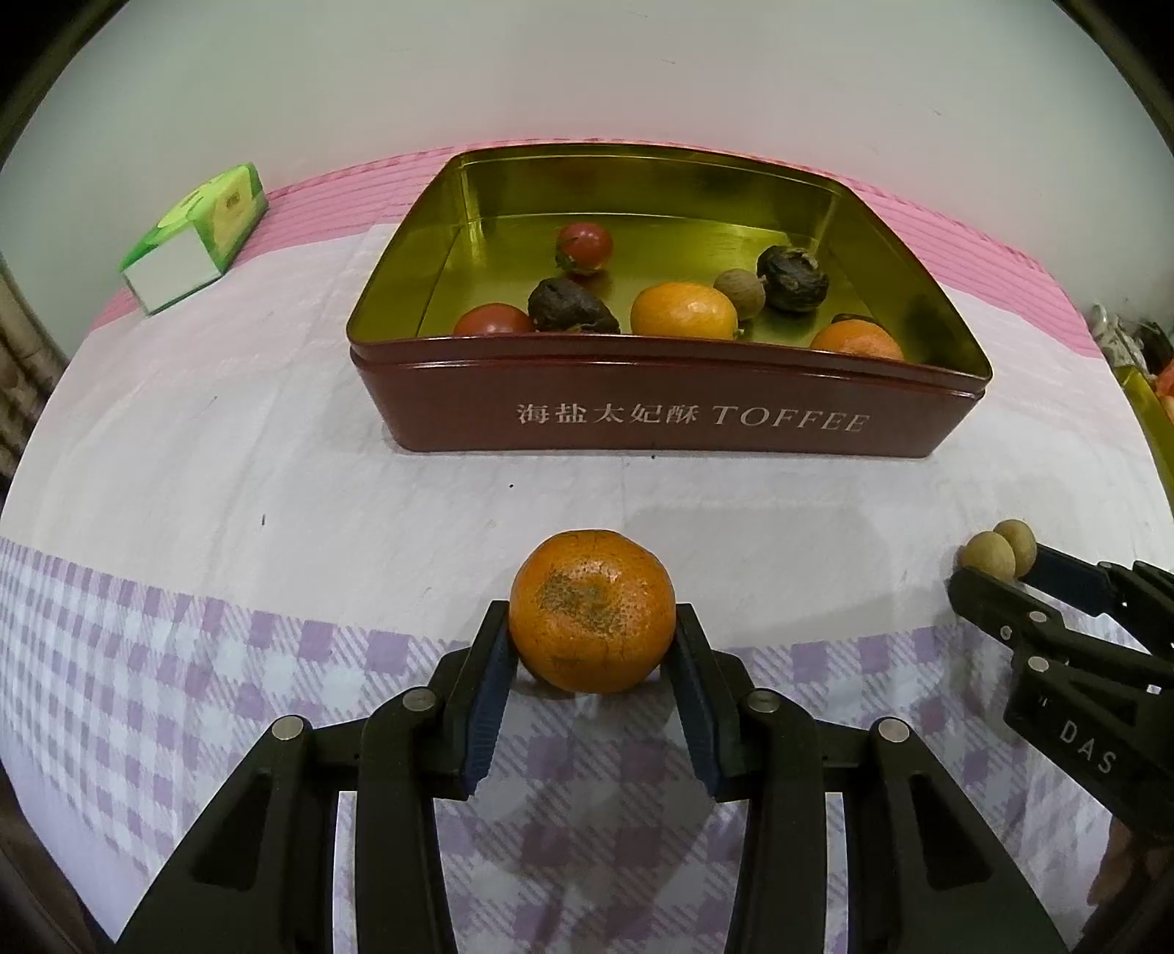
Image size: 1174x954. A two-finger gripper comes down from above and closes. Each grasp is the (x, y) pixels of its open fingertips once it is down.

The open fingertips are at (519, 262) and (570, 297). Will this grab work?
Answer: No

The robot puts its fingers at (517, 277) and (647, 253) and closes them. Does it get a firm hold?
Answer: Yes

